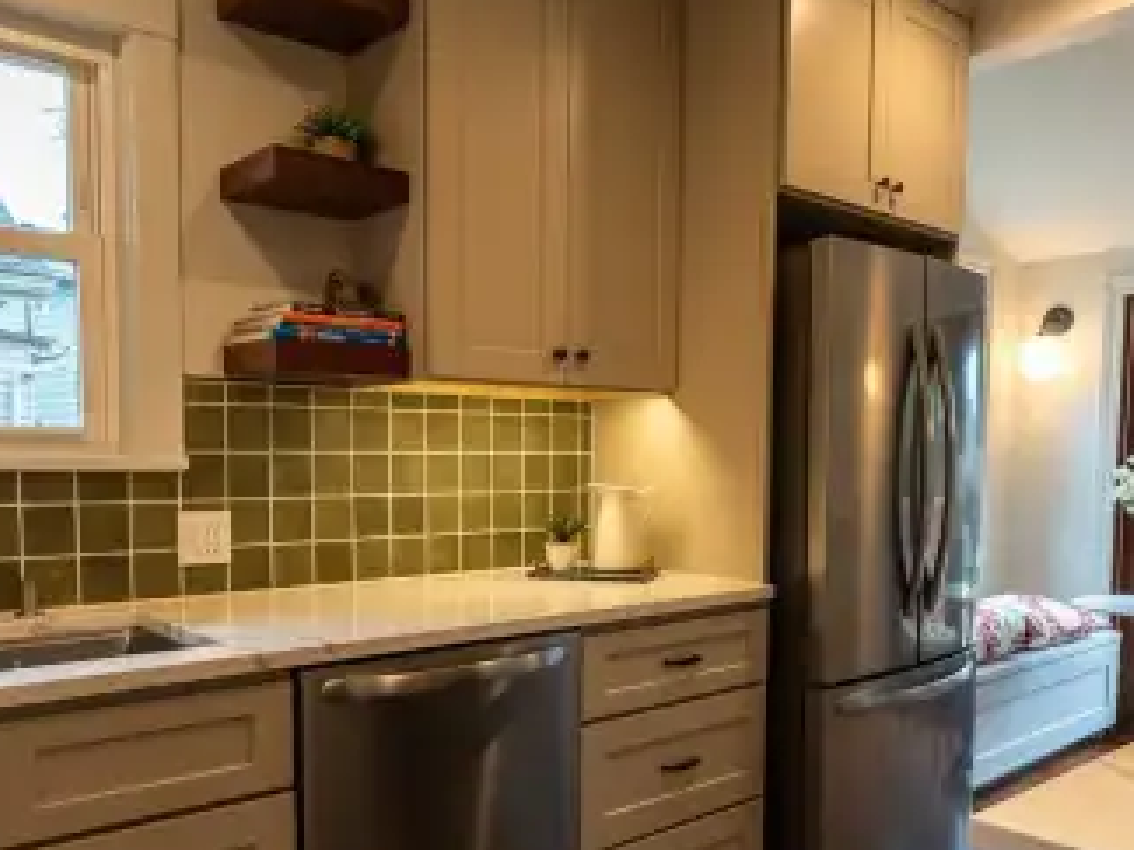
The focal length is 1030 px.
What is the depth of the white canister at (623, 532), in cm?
258.8
